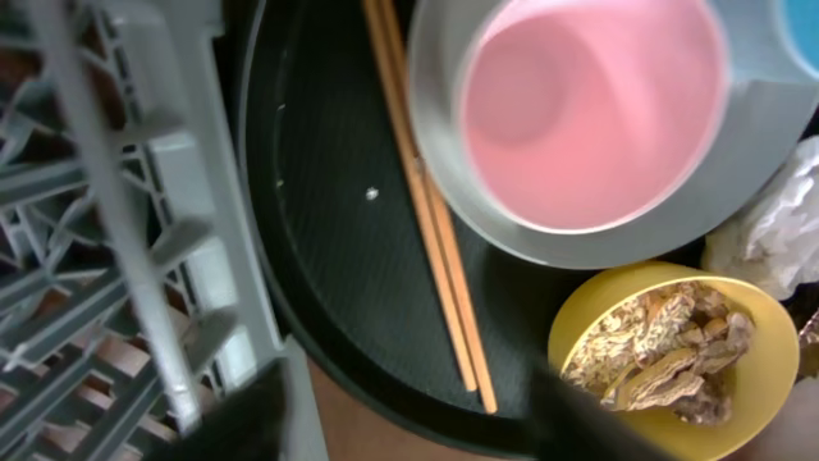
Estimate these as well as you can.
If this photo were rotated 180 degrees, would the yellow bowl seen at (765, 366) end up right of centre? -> no
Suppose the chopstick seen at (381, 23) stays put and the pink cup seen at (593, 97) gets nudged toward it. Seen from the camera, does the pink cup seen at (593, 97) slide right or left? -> left
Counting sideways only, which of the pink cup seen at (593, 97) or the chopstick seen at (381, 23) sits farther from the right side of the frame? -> the chopstick
